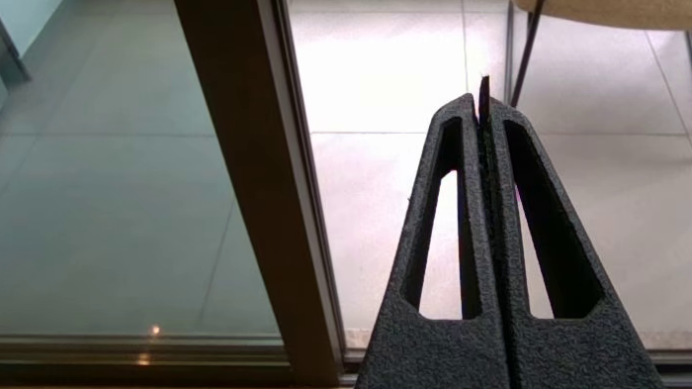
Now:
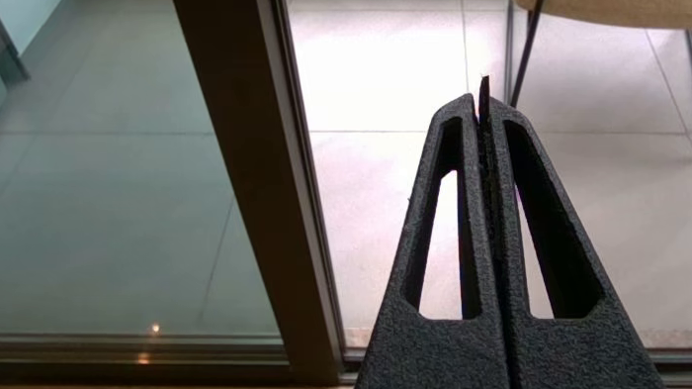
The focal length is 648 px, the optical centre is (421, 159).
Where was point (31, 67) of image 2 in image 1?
[32, 69]
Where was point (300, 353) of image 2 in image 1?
[300, 354]
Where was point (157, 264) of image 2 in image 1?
[158, 265]
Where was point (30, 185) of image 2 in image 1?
[31, 186]
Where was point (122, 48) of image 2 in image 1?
[122, 50]
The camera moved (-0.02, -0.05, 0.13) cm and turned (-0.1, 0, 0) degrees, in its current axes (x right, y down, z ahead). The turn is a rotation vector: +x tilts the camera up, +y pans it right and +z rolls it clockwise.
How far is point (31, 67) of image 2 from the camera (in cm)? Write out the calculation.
Match in image 1: (32, 69)
Lens distortion: small
With the camera's turn undone = (32, 69) rotated by (0.1, 0, 0) degrees = (32, 68)
Disparity in x = 32 - 31 = 1 px, too small to triangulate
Depth by eye ~ 63.8 cm
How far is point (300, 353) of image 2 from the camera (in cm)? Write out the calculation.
Match in image 1: (300, 354)
Lens distortion: small
With the camera's turn undone = (300, 354) rotated by (0.1, 0, 0) degrees = (300, 353)
Disparity in x = 300 - 300 = 0 px, too small to triangulate
Depth by eye ~ 101.6 cm
